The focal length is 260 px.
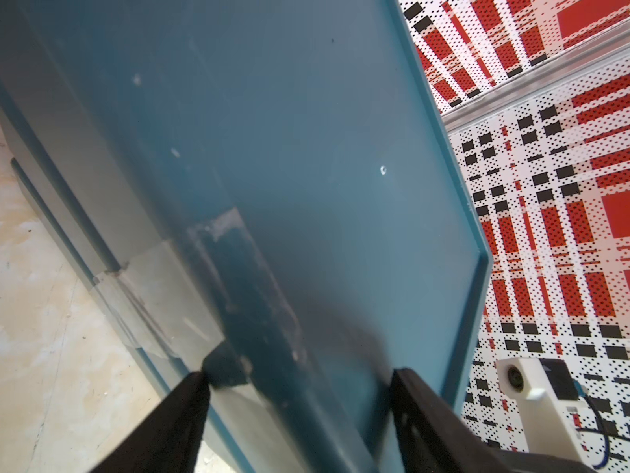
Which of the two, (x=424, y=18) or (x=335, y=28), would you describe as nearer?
(x=335, y=28)

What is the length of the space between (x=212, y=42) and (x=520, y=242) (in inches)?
26.73

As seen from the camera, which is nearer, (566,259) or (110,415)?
(110,415)

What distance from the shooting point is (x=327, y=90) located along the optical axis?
0.103m

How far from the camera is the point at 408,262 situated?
13.1 cm

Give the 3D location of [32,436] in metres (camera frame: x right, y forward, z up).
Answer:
(-0.195, 0.167, -0.129)

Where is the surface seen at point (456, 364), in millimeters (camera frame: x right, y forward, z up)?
(71, 140, -60)

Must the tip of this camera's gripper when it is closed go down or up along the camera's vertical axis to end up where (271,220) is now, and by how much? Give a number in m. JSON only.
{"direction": "up", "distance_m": 0.053}

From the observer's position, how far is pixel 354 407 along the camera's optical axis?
85 mm

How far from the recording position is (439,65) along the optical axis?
0.539 meters

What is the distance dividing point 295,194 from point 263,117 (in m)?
0.023

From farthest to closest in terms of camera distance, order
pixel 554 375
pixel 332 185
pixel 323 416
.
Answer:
1. pixel 554 375
2. pixel 332 185
3. pixel 323 416

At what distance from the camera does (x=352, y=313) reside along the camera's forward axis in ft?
0.310

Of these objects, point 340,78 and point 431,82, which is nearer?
point 340,78

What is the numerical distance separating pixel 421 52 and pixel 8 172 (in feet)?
2.040

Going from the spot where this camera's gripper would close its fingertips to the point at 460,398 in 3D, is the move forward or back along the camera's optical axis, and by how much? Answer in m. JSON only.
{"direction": "forward", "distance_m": 0.035}

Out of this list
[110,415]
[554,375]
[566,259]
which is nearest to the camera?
[110,415]

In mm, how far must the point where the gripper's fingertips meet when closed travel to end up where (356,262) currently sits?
47

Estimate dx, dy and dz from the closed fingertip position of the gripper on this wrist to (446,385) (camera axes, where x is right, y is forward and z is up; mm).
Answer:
(70, 37, -17)

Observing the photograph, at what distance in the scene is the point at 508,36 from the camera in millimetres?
476

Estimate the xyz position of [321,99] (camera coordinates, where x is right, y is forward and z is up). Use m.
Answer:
(0.002, 0.099, 0.048)

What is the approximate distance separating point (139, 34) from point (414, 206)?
0.134m

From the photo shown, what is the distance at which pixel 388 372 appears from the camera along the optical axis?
10.2cm

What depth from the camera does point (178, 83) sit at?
0.058m

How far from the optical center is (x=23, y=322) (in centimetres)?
17.1

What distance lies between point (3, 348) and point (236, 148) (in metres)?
0.234

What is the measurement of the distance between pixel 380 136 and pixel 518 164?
1.975 ft
